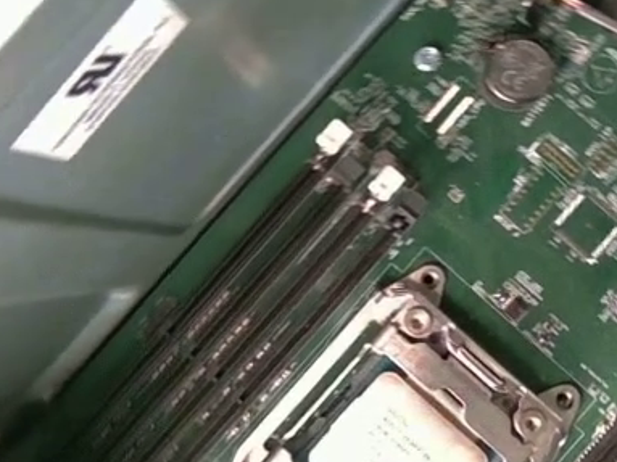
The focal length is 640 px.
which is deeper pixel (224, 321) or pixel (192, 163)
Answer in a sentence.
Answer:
Pixel (224, 321) is the farther one.
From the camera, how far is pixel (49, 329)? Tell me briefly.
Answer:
Looks like 17.5 centimeters.
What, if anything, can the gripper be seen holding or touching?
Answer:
Nothing visible
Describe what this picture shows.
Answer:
A green computer motherboard sits beside a grey metal case wall with a white label, with a processor in a metal frame, a row of long dark memory slots with white latches, and a round coin battery.
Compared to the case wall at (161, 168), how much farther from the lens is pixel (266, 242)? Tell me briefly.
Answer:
Something like 5.6 centimeters.
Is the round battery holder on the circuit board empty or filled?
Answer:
It is filled with a silver coin cell.
